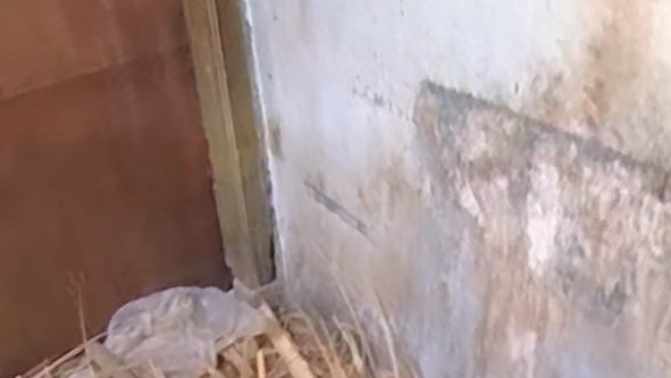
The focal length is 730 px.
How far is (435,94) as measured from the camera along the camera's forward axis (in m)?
0.82

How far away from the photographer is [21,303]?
1178mm

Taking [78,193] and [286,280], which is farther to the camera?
[286,280]

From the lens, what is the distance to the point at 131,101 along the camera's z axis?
1.17 m

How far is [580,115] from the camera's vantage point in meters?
0.65

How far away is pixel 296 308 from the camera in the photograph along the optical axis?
4.412 feet

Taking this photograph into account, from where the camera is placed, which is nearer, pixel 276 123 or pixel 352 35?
pixel 352 35

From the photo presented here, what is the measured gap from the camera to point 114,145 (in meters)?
1.17

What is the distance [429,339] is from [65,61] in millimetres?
660

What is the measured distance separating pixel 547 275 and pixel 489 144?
150 millimetres

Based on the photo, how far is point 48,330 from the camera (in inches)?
47.88

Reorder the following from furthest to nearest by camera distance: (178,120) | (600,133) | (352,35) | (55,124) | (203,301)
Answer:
(203,301) → (178,120) → (55,124) → (352,35) → (600,133)

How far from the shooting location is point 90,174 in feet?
3.80

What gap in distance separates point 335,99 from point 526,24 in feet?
1.25

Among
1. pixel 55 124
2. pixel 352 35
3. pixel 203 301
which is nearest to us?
pixel 352 35

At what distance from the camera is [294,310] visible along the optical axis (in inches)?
52.72

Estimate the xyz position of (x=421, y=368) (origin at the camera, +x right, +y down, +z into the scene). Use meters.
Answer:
(0.122, 0.254, 1.040)

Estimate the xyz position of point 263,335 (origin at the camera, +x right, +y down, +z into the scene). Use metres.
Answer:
(-0.122, 0.249, 1.253)

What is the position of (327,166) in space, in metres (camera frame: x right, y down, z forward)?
(-0.012, -0.034, 1.077)

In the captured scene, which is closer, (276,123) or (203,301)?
(276,123)

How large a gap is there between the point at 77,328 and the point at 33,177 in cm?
28.5

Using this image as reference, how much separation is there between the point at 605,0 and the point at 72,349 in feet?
3.37

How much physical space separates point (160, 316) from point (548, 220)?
2.666 feet
